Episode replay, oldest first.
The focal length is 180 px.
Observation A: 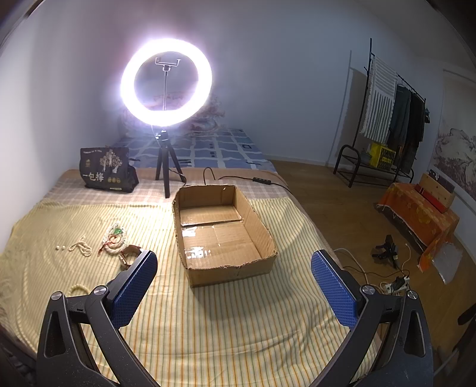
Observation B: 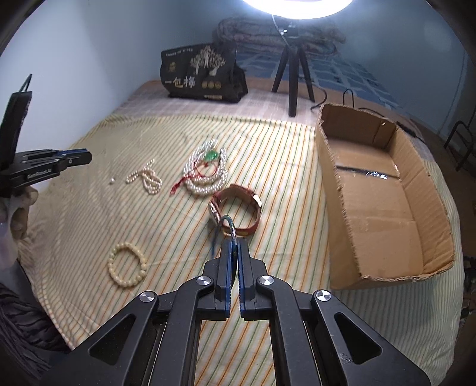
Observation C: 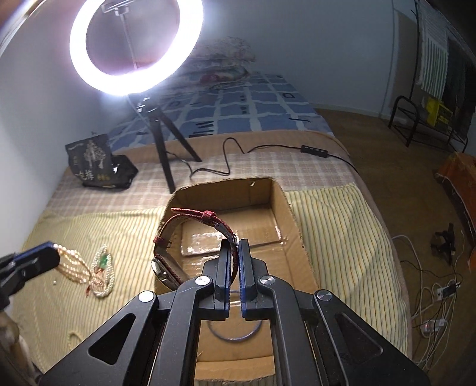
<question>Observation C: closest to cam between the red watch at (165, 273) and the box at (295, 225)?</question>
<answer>the red watch</answer>
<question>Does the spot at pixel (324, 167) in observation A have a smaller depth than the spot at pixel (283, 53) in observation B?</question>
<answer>no</answer>
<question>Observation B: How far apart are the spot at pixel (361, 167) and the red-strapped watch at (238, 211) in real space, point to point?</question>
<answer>7.9 in</answer>
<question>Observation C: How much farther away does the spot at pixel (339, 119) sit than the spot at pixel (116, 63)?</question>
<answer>42.3 in</answer>
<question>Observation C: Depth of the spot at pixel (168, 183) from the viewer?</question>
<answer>14.7 in</answer>
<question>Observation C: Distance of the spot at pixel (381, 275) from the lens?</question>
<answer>7.8 in</answer>
